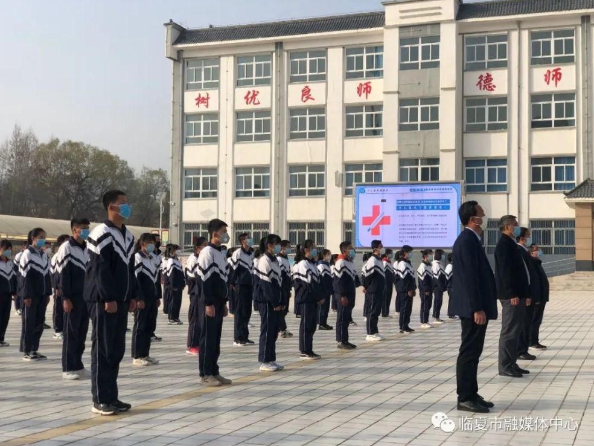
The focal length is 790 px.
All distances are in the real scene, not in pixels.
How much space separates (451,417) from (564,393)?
1846 mm

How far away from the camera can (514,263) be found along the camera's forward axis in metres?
8.98

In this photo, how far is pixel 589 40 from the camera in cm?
3604

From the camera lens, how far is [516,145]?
1462 inches

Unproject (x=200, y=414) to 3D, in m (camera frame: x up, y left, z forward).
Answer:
(-1.65, 0.84, 6.81)

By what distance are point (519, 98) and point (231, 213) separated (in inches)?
615

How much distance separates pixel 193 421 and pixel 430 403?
2.28 metres

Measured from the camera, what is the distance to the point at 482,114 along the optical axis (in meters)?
37.9

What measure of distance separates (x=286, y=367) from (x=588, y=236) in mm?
28910

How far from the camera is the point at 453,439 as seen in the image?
5.92 meters

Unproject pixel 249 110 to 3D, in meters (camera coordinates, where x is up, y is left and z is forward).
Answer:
(5.91, 2.53, 41.60)

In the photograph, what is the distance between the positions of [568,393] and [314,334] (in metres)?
7.46

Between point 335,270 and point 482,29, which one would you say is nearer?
point 335,270

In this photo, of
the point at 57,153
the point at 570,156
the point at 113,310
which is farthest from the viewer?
the point at 57,153

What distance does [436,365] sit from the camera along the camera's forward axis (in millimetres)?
10099

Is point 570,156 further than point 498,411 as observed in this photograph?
Yes

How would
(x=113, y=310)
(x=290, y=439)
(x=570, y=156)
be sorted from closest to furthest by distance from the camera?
1. (x=290, y=439)
2. (x=113, y=310)
3. (x=570, y=156)

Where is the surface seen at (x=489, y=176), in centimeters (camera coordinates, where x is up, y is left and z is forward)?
(224, -925, 3778)

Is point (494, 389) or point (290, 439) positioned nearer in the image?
point (290, 439)

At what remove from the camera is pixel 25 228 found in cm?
4559

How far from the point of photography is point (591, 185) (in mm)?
34971

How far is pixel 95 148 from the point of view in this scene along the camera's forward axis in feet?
211

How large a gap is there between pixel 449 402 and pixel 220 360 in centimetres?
409
